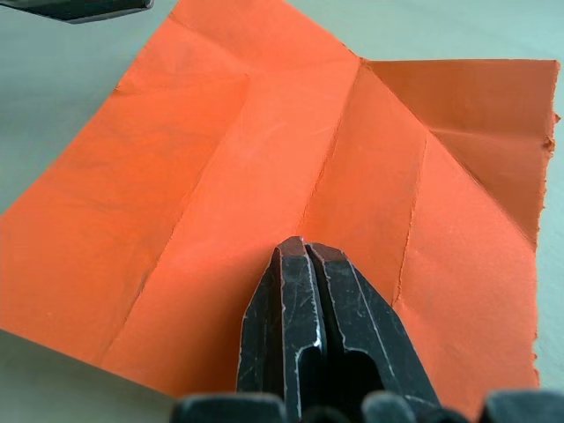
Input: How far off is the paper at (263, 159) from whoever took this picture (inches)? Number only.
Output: 4.7
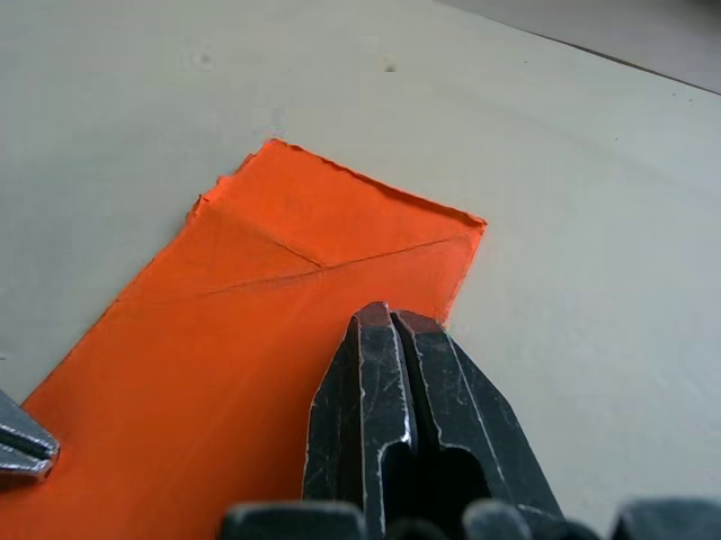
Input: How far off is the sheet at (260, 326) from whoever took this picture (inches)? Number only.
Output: 4.3
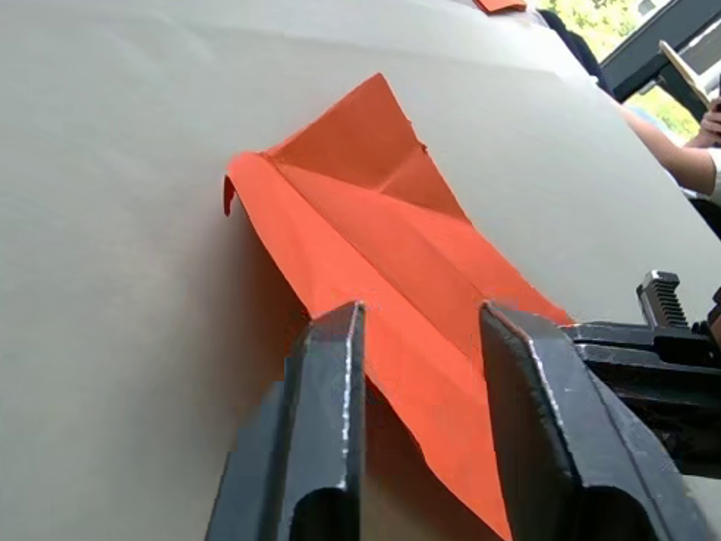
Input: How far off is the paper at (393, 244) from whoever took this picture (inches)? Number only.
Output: 8.1
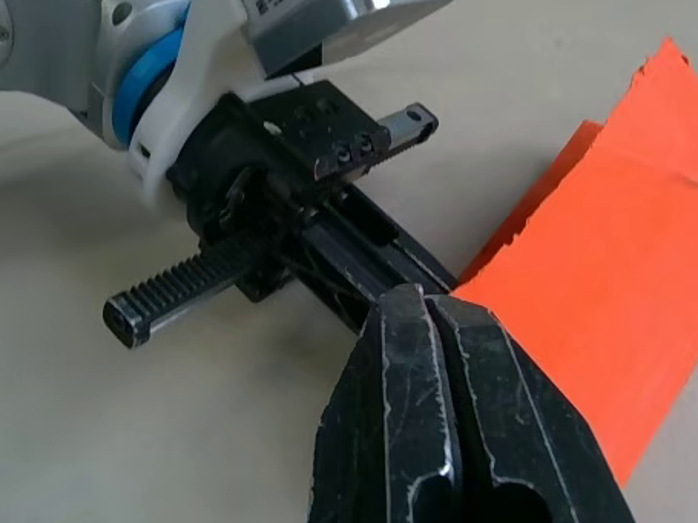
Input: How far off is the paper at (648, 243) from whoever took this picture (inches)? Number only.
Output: 6.2
